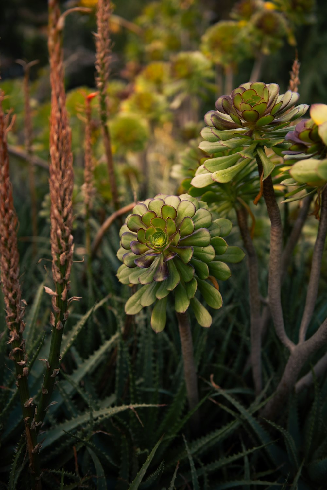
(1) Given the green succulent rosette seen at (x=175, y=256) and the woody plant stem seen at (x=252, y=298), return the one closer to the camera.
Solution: The green succulent rosette.
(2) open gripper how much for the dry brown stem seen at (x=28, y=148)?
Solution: 0.013 m.
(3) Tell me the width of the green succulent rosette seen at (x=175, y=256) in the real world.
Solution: 0.162 m.
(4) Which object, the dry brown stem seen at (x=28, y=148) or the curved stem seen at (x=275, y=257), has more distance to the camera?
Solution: The dry brown stem.
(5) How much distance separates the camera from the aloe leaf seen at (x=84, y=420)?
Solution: 0.625 m.
